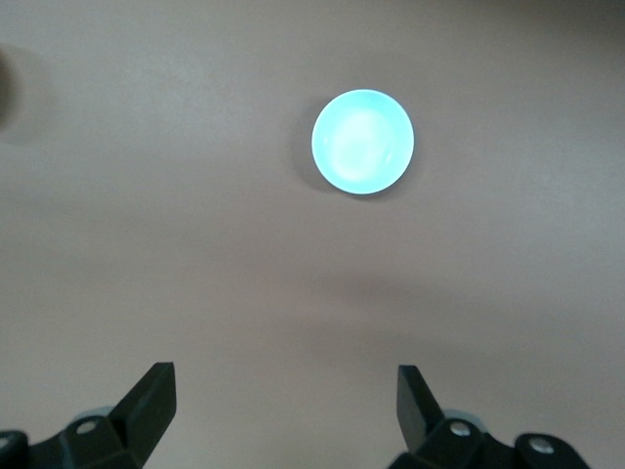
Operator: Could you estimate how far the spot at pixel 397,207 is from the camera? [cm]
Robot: 50.2
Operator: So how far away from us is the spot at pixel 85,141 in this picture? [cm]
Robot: 48.6
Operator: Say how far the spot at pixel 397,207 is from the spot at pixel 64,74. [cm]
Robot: 45.9
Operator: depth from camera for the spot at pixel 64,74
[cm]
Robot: 47.4
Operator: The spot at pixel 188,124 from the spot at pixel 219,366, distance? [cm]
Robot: 33.4
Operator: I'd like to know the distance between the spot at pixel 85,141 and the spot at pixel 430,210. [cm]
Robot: 46.0
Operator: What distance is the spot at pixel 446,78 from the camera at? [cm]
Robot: 47.7
